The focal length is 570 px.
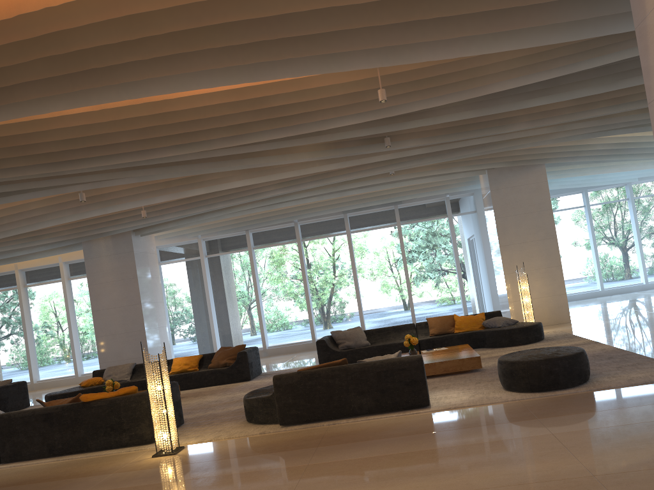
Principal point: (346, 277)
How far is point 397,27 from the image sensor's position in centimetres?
529

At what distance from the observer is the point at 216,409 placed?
8.03m

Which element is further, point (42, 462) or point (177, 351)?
point (177, 351)

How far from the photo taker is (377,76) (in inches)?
268

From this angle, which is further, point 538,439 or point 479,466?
point 538,439

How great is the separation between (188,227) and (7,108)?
9.92 metres

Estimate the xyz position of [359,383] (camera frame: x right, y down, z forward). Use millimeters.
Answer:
(136, 1140, 6116)

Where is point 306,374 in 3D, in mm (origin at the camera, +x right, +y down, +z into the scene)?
(-434, 1063, 6191)

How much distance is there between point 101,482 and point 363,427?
98.2 inches

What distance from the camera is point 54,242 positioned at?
43.8 feet

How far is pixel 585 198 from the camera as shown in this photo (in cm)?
1841

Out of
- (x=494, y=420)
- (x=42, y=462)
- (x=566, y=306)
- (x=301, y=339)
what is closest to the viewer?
(x=494, y=420)

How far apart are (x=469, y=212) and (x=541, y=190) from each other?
2.89 meters

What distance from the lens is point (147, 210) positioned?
11.8 metres

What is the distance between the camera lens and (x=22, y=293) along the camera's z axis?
16.3 m

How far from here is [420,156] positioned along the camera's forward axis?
10261 millimetres

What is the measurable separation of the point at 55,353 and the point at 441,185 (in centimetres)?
1188

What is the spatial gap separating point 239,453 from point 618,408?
3.49 m

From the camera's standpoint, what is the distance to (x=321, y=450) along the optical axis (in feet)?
16.7

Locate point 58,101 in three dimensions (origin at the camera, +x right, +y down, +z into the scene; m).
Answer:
(-2.75, -1.68, 5.40)

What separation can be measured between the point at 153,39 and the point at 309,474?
3.93 m

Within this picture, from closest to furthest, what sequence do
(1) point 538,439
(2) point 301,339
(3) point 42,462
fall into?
1. (1) point 538,439
2. (3) point 42,462
3. (2) point 301,339

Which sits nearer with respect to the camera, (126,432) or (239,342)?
(126,432)
